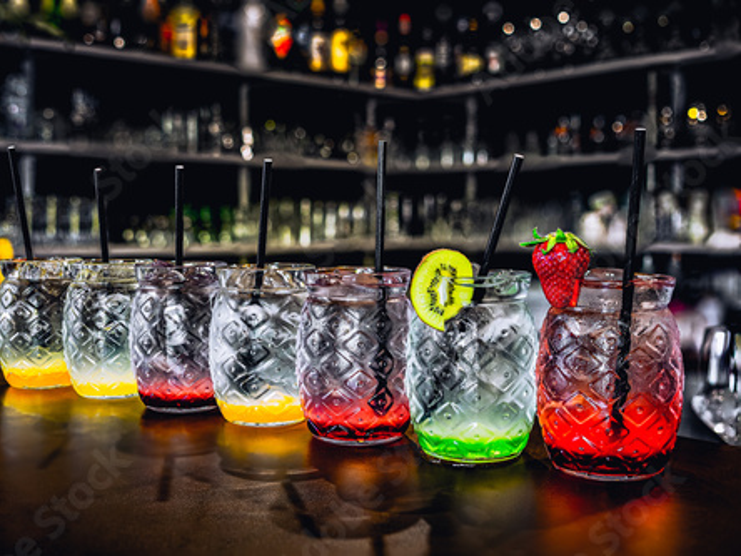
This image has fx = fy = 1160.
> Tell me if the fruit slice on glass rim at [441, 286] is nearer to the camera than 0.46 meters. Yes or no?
no
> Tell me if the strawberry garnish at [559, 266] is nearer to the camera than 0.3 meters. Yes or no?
no
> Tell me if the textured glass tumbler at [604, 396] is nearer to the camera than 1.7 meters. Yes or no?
yes
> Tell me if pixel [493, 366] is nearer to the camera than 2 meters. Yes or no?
yes
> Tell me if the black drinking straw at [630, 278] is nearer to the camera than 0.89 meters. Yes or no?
yes
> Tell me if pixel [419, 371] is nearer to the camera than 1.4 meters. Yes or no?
yes
